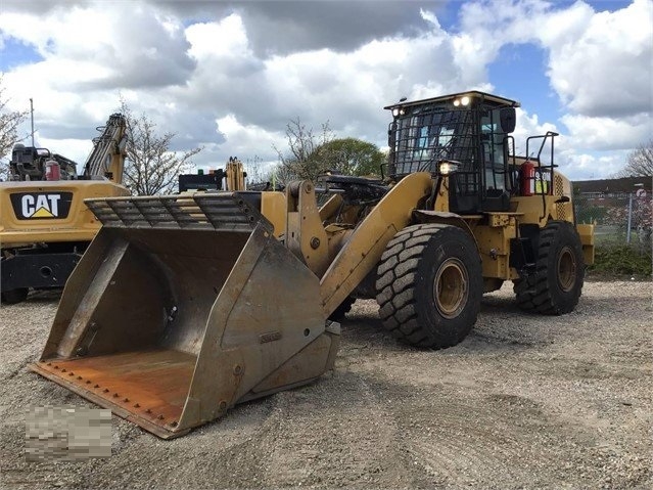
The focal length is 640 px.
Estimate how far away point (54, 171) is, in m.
10.148
